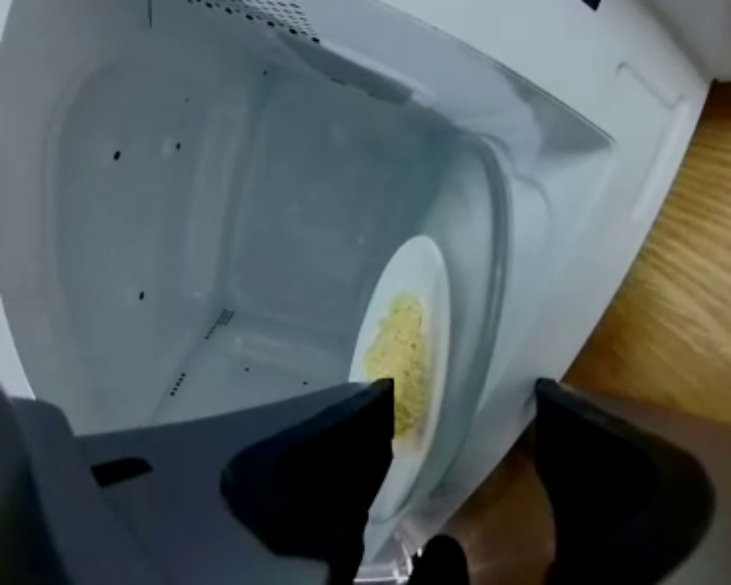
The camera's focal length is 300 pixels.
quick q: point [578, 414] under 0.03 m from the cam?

No.

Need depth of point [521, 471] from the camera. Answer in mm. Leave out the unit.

127

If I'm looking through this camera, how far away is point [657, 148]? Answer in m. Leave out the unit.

0.050

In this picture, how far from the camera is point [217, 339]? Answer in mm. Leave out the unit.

350

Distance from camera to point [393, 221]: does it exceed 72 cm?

No.

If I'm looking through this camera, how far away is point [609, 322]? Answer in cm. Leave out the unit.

9.3

